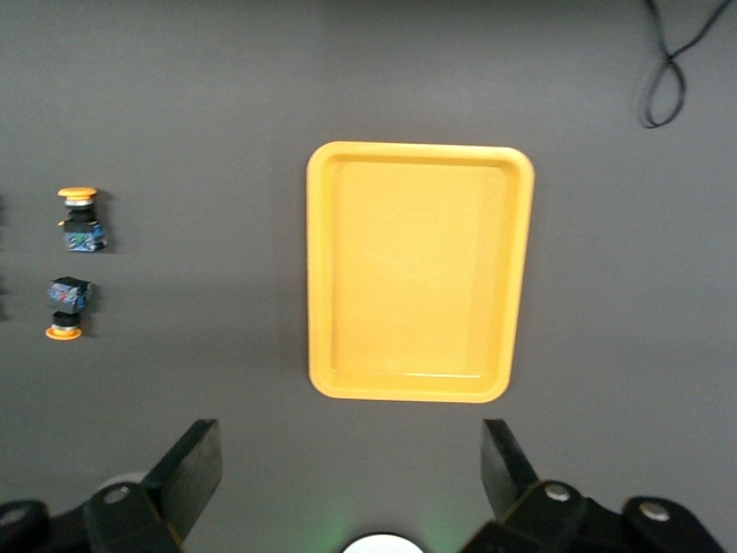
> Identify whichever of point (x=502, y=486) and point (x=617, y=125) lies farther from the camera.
Point (x=617, y=125)
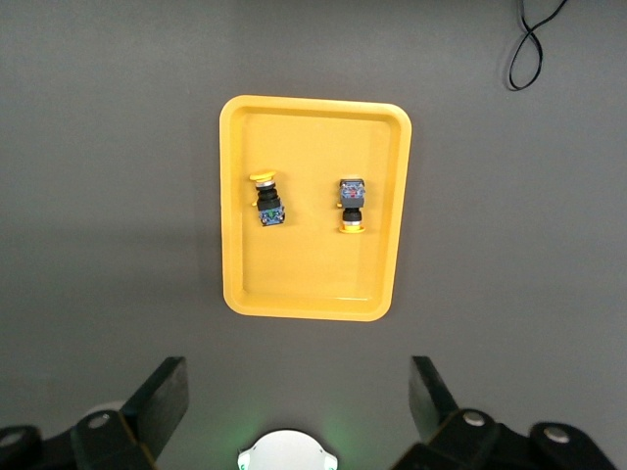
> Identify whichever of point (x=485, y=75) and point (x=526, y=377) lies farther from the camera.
Point (x=526, y=377)
